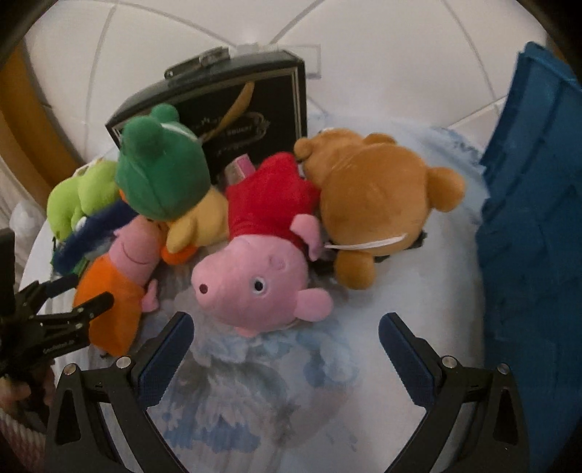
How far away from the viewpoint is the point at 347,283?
19.5 cm

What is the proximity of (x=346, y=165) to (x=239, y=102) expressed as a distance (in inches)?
6.83

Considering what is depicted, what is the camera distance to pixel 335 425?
6.84 inches

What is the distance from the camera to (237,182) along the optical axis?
0.786 feet

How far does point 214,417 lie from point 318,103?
596 millimetres

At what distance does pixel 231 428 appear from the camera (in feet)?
0.582

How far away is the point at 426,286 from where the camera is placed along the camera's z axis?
0.774ft

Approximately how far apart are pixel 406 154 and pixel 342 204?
2.95 inches

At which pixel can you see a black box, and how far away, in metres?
(279, 109), 0.272 metres

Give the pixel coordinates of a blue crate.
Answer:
(534, 236)

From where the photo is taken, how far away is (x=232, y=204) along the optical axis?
0.767ft

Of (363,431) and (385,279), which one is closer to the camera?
(363,431)

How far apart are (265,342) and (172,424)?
161 mm

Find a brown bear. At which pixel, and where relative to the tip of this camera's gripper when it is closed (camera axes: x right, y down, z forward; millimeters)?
(370, 204), offset (68, -73, 44)

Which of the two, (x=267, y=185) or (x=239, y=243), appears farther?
(x=267, y=185)

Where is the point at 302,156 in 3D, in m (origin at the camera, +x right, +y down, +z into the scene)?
(0.019, -0.110, 0.251)

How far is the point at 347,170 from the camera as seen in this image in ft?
0.615

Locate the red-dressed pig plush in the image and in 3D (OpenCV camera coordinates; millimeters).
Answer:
(262, 272), at (-19, 19, 174)

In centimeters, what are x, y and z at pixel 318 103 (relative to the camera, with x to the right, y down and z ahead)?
(7.2, -33.5, 43.6)

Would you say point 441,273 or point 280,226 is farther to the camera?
point 441,273

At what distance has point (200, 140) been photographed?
0.282 meters

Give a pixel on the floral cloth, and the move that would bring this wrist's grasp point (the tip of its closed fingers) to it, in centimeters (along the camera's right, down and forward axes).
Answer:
(272, 400), offset (-1.6, 12.1, 6.4)
